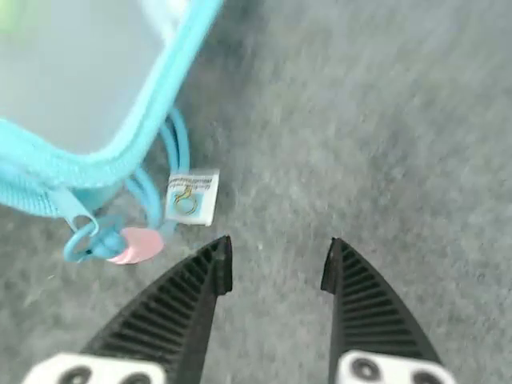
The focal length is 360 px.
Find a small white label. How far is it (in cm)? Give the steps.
Position in the image: (192, 196)
Endpoints: (189, 224), (194, 171)
Apparent span = √((194 − 189)² + (224 − 171)²) = 53 px
True span ≈ 3.2 cm
Distance from the camera = focal length × true span ÷ apparent span = 360 × 3.2 ÷ 53 = 21.7 cm
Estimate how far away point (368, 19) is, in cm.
24.0
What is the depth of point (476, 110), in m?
0.254
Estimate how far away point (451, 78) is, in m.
0.251
